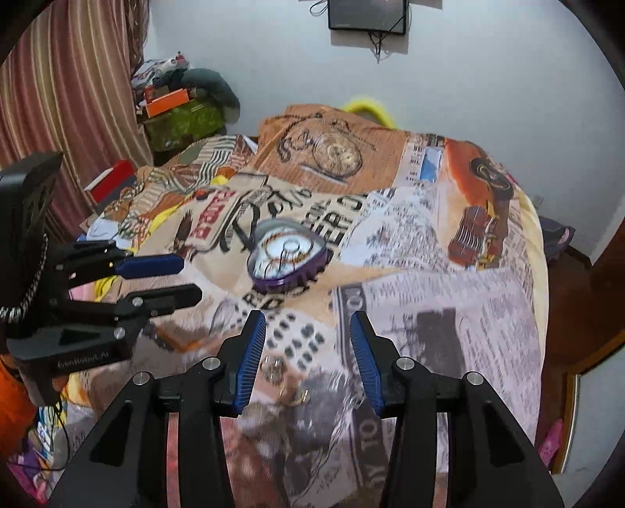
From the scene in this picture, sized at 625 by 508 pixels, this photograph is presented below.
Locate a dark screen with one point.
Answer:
(367,15)

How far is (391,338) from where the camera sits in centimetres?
21.6

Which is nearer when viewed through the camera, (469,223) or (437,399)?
(437,399)

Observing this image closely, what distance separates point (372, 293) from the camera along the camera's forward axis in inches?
9.51

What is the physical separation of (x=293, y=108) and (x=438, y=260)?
0.635 metres

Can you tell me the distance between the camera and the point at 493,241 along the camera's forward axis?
14.52 inches

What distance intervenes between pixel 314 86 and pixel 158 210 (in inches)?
43.70

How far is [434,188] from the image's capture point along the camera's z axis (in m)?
0.420

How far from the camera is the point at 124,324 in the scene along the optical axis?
10.3cm

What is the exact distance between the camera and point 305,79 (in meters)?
1.142

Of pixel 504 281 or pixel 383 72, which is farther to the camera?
pixel 383 72

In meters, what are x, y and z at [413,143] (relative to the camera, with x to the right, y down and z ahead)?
(0.338, -0.360, 0.639)

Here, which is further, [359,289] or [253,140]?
[253,140]

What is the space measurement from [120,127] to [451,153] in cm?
191.6

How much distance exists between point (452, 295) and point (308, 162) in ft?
1.424

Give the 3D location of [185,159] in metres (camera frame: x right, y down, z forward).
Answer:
(-0.563, -0.468, 0.976)

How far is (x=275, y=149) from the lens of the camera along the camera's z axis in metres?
0.555

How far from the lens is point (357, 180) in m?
0.546

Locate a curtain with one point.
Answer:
(58,97)
